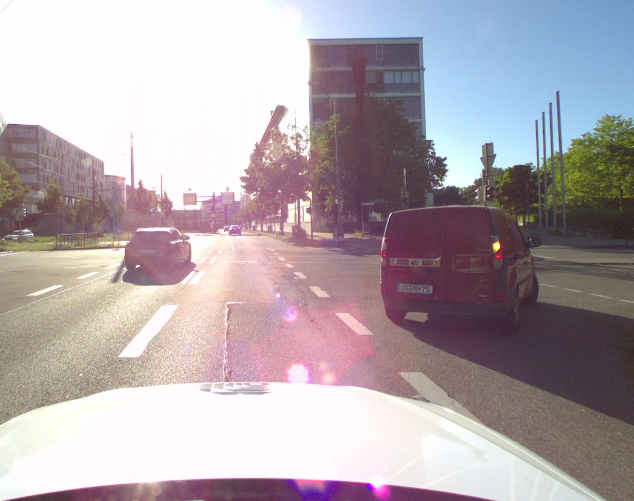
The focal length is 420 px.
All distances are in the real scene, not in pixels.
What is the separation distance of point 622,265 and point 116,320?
1605 centimetres

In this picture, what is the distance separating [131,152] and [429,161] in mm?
32754

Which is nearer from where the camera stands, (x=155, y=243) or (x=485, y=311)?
(x=485, y=311)

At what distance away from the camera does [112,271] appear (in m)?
13.0

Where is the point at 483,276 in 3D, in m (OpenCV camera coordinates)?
(2.01, 0.30, 5.98)

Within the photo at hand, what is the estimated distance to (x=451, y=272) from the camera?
20.0ft

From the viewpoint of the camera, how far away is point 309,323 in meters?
6.86

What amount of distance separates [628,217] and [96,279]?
1178 inches

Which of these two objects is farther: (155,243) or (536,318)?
(155,243)

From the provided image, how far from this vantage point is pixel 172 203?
65.3 meters

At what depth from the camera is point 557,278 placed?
12.8 meters

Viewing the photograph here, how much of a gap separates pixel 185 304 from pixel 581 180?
6313cm

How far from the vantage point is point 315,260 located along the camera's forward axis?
17.5m

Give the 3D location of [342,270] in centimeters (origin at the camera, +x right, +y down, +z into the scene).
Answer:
(65, 60, 1410)

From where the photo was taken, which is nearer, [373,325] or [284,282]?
[373,325]

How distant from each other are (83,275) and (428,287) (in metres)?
10.4

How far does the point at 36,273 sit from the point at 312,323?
10.5 metres

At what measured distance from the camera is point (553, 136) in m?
36.6

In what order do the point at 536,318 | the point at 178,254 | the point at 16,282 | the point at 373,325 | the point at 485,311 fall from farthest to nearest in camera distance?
the point at 178,254 > the point at 16,282 > the point at 536,318 > the point at 373,325 > the point at 485,311

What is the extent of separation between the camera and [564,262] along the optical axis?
56.6ft

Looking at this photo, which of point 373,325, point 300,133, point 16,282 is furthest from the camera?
point 300,133

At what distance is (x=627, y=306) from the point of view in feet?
29.2

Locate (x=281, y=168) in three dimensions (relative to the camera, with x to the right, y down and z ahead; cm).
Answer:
(-335, -714, 3720)
